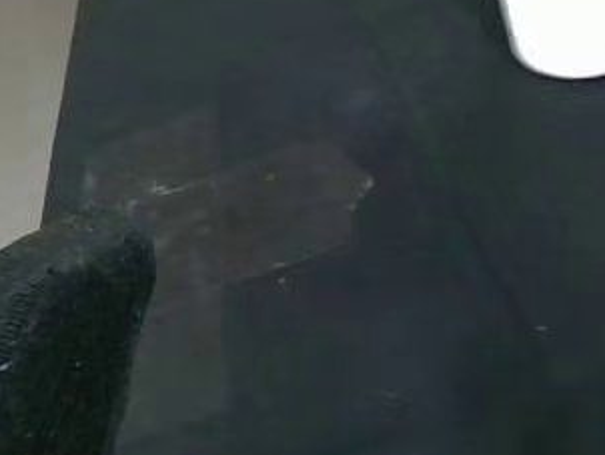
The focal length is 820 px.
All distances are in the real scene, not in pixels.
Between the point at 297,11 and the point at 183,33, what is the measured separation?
6.4cm

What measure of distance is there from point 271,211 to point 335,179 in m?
0.027

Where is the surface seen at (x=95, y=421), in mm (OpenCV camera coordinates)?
(-20, 19, 85)

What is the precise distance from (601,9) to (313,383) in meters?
0.162

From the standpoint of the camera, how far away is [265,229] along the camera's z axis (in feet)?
1.009

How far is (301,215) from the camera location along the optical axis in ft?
1.001

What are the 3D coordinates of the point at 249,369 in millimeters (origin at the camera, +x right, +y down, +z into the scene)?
(-16, 45, 269)

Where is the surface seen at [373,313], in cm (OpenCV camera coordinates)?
(2.3, 2.7, 26.5)

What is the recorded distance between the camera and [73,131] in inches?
15.70

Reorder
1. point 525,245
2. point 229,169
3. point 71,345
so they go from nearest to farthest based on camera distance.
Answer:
point 71,345, point 525,245, point 229,169

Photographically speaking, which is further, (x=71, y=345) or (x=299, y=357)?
(x=299, y=357)

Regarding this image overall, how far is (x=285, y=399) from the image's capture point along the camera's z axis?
0.840ft

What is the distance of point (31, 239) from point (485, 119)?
0.239 metres

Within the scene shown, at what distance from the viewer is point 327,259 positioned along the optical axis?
286mm

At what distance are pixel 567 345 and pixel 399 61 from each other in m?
0.156

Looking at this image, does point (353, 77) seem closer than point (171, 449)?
No

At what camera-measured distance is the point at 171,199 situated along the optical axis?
340 mm

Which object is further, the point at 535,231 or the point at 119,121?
the point at 119,121

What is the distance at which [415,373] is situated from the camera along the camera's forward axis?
24.6 centimetres

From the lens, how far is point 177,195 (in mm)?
341

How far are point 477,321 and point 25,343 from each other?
193 mm

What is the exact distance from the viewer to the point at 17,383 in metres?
0.071

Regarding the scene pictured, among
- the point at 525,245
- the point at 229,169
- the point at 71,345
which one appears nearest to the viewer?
the point at 71,345
